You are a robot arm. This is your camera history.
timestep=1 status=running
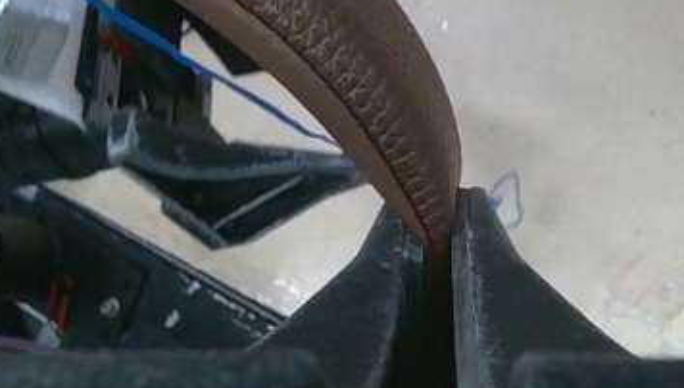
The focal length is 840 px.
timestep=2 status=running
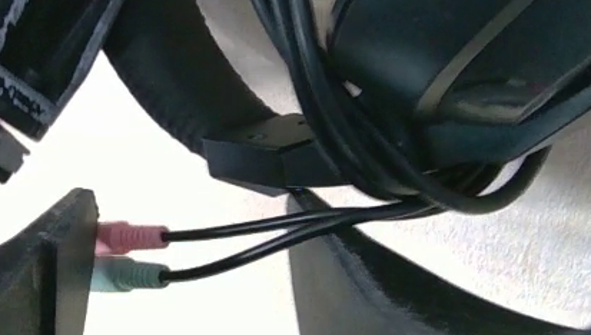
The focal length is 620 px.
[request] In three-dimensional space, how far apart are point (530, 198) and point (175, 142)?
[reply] Around 0.125 m, point to point.
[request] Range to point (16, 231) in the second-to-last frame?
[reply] Point (16, 231) in the second-to-last frame sits about 0.655 m away.
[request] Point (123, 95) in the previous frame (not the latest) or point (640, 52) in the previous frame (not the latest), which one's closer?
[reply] Going with point (123, 95) in the previous frame (not the latest).
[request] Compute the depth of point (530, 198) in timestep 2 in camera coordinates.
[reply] I'd say 0.164 m.
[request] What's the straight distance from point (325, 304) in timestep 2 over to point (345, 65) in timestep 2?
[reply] I'd say 0.041 m.
